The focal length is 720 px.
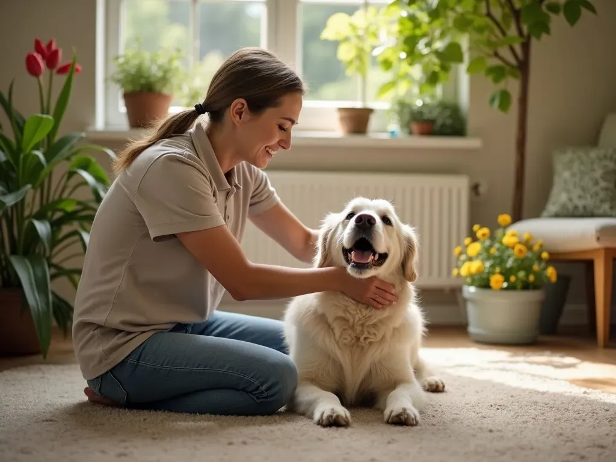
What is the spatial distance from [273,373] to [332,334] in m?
0.25

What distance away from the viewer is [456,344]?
3.32 metres

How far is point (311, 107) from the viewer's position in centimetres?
412

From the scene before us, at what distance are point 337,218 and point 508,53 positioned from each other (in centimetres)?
237

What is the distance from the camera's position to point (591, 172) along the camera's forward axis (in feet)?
11.9

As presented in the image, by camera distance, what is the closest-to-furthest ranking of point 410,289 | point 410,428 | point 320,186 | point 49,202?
point 410,428 < point 410,289 < point 49,202 < point 320,186

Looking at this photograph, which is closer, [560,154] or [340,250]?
[340,250]

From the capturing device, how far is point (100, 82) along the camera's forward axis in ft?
12.8

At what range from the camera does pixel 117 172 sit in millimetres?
2010

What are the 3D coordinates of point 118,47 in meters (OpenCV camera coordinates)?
(-1.06, -1.03, 4.02)

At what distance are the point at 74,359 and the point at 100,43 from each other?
1.87 metres

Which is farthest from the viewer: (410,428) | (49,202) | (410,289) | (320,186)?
(320,186)

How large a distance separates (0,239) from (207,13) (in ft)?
6.15

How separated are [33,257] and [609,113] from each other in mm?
3110

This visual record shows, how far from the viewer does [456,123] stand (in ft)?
13.3

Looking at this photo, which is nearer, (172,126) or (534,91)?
(172,126)

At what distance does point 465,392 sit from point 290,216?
2.58 ft

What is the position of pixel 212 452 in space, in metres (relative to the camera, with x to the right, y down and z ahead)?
(-0.20, 0.46, 1.50)

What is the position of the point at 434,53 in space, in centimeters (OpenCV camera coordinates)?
(66, -93, 376)

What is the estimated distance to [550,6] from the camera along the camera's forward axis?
11.8ft

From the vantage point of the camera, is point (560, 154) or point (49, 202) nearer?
point (49, 202)

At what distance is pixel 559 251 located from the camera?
133 inches

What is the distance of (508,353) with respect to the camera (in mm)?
3057
